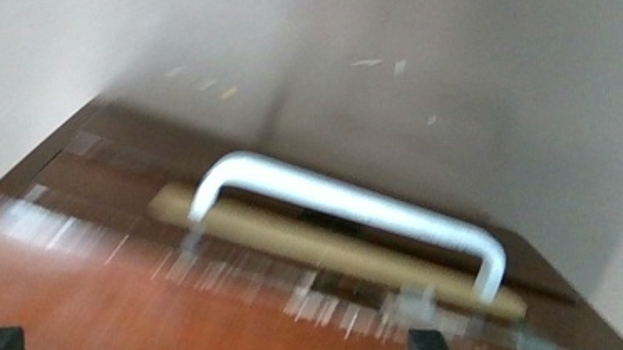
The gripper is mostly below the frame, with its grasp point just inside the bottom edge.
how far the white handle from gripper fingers 0.165 metres.
